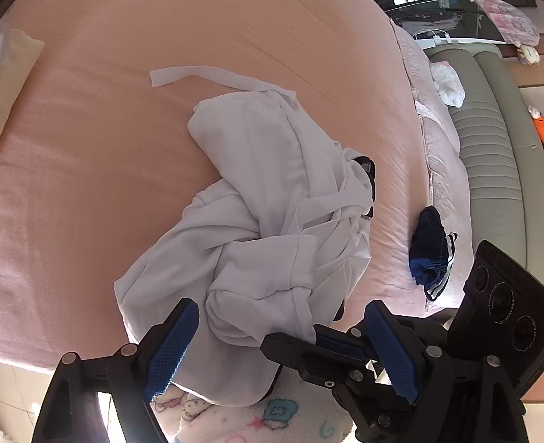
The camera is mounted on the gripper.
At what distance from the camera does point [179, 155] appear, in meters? About 0.180 m from the camera.
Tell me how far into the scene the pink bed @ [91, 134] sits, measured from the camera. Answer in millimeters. 135 mm, roughly.
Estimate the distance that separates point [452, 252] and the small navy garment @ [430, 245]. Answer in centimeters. roughly 7.6 cm
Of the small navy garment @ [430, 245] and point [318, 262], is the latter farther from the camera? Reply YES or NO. NO
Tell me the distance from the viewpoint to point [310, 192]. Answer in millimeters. 188 mm from the camera.
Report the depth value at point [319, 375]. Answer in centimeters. Roughly 9.3 cm.
